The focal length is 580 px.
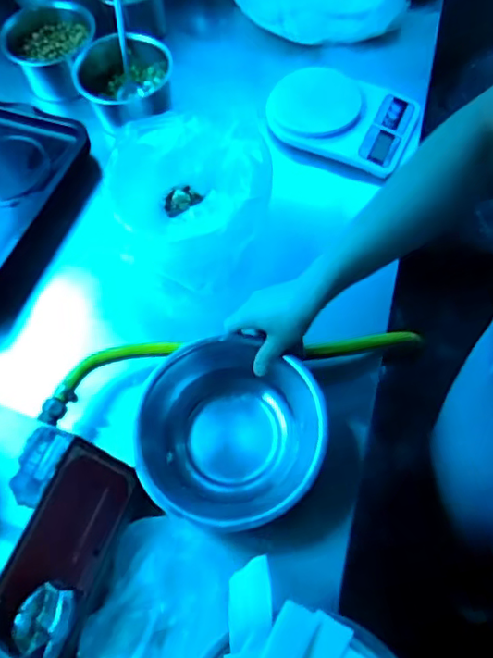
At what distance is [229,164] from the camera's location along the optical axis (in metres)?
0.642

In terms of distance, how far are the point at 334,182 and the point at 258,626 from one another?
52.5 centimetres

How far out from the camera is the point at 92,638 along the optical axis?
527 mm

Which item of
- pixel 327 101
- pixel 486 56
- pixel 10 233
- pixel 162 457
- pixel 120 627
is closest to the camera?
pixel 120 627

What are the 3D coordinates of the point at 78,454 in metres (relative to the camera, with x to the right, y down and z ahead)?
(-0.143, 0.104, 0.513)

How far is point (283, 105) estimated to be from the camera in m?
0.792

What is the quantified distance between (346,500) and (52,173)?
0.538 m

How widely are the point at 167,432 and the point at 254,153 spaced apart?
12.54 inches

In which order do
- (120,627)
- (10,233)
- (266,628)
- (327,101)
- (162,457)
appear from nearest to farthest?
(266,628) < (120,627) < (162,457) < (10,233) < (327,101)

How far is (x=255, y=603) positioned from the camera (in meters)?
0.479

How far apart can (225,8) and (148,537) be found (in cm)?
82.5

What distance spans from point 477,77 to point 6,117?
928 millimetres

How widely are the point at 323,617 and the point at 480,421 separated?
257 millimetres

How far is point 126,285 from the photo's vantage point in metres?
0.709

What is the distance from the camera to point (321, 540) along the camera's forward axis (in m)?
0.605

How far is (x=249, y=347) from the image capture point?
0.623 m

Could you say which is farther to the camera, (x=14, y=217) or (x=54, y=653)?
(x=14, y=217)

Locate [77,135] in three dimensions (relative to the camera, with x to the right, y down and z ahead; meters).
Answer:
(-0.224, -0.260, 0.755)

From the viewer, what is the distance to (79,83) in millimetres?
781

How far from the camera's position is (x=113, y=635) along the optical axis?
52.6cm

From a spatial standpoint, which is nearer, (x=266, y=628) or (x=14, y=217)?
(x=266, y=628)

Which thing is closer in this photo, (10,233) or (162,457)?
(162,457)

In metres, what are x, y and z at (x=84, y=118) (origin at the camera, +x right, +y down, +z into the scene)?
(-0.237, -0.312, 0.831)
